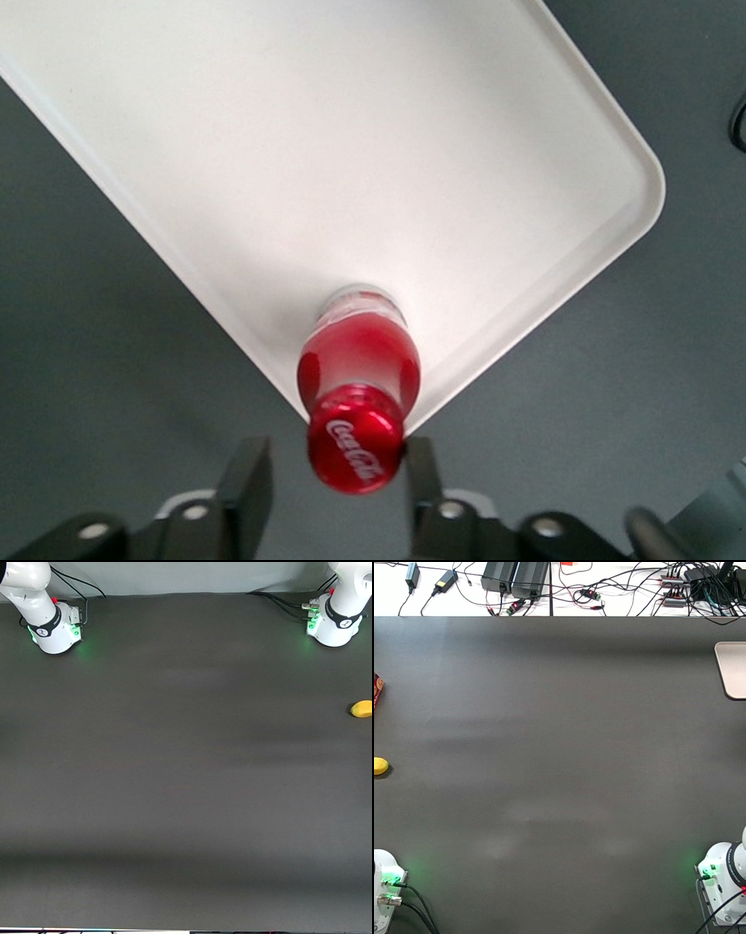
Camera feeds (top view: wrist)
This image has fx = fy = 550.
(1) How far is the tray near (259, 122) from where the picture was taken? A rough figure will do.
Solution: About 30 cm from the camera.
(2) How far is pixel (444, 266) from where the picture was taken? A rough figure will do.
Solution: About 32 cm from the camera.
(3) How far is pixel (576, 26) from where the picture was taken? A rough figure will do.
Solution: About 32 cm from the camera.
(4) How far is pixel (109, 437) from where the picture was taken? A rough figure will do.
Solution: About 31 cm from the camera.
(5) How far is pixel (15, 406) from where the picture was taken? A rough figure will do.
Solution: About 31 cm from the camera.
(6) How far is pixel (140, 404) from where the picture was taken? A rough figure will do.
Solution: About 31 cm from the camera.
